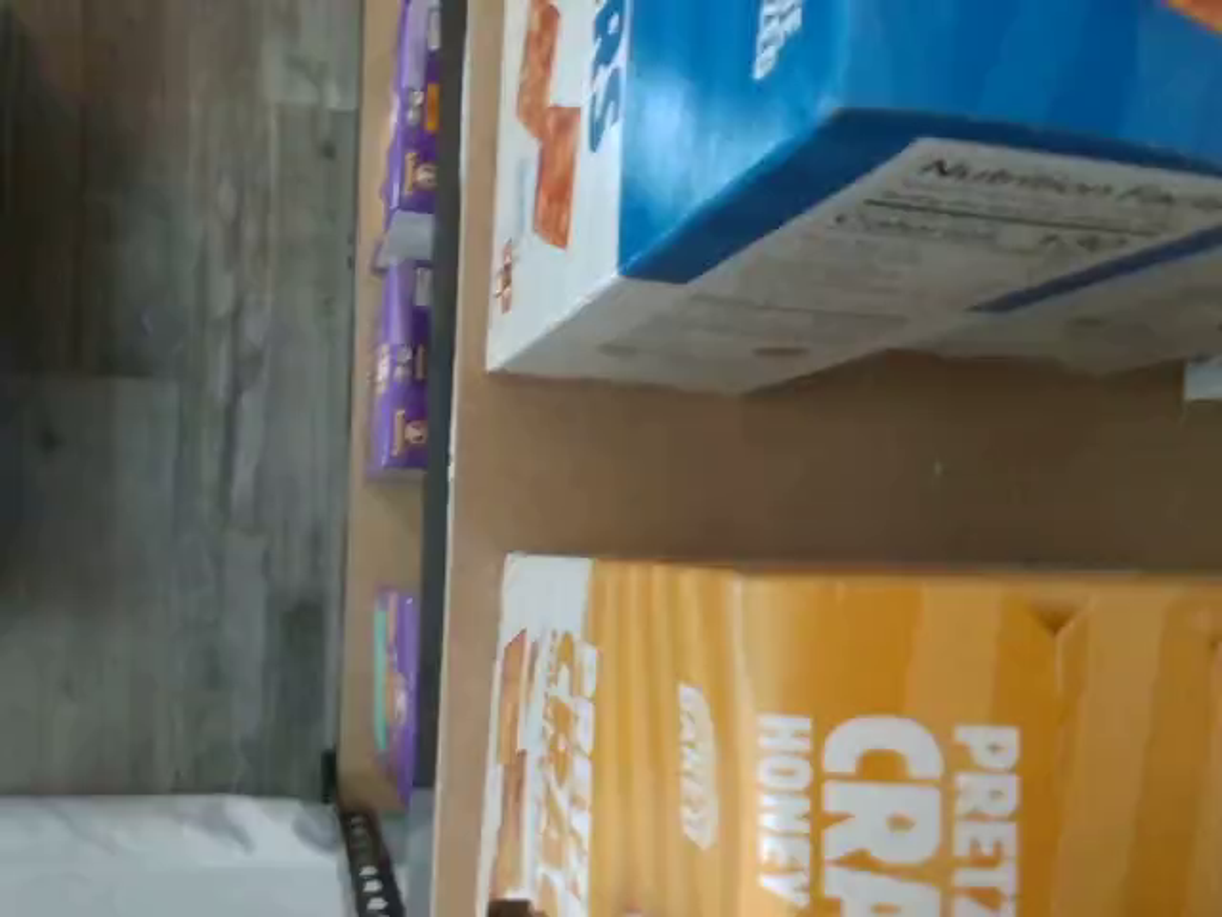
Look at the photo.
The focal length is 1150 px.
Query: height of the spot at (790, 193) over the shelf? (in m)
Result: 0.184
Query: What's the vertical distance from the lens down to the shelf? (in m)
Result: 0.308
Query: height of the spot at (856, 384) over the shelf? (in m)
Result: 0.000
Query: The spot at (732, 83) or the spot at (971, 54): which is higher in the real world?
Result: spot at (971, 54)
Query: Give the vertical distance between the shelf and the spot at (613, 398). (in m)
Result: 0.000
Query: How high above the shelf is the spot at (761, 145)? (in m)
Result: 0.191
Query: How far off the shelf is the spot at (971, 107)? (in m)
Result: 0.213
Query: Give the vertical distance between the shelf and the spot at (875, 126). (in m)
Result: 0.207
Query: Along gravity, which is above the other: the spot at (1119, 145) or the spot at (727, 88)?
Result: spot at (1119, 145)
